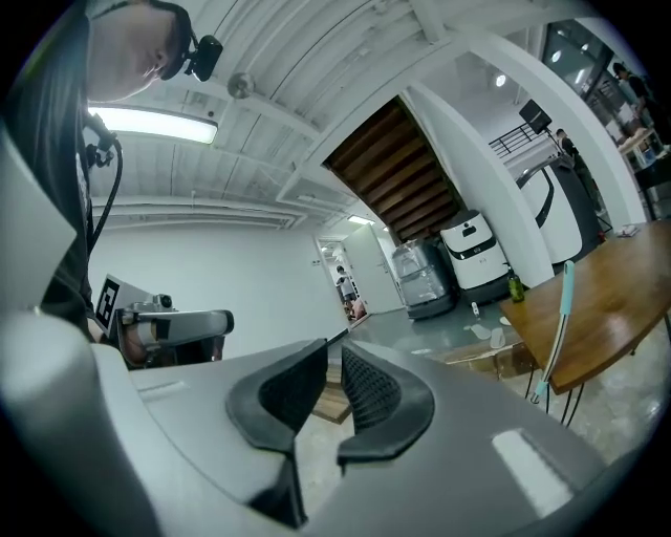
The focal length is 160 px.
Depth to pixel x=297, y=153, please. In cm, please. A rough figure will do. Roughly 177 cm.
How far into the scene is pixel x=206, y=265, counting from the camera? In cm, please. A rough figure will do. It's about 160 cm away.
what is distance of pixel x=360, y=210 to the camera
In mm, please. Somewhere near 3504 mm.
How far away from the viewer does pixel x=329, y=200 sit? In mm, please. Close to 2771 mm.
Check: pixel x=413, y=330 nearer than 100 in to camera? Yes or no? yes
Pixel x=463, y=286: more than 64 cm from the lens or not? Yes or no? yes
